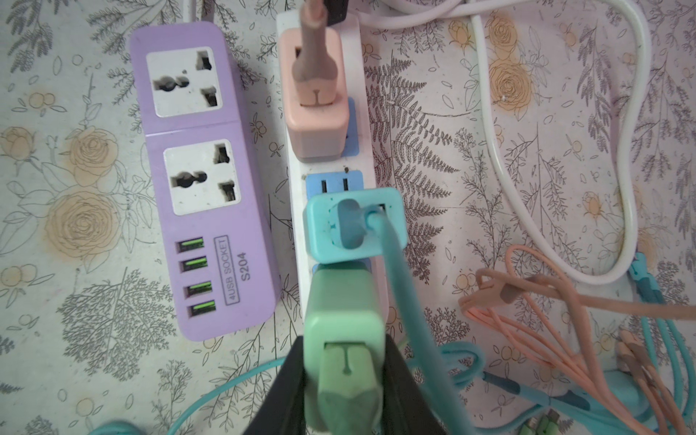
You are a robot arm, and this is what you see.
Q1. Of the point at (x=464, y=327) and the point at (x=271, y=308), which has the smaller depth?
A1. The point at (x=271, y=308).

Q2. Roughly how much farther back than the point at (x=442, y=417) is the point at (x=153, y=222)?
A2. 85 mm.

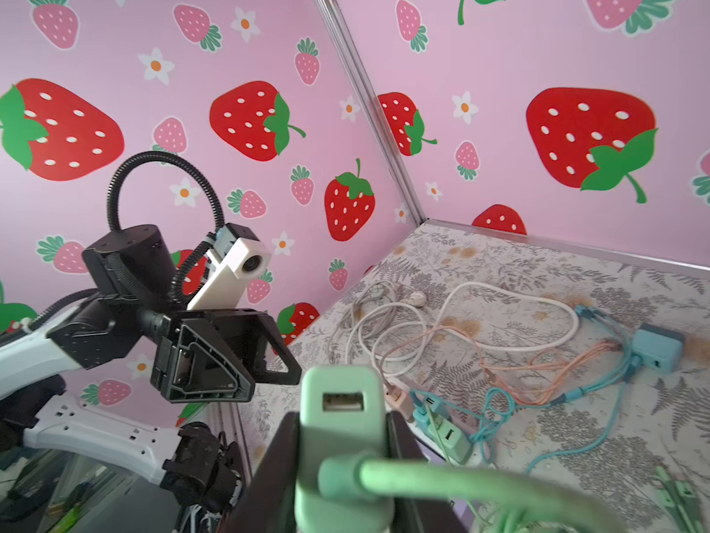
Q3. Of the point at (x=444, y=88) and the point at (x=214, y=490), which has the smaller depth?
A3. The point at (x=214, y=490).

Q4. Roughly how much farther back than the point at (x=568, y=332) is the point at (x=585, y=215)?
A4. 93 mm.

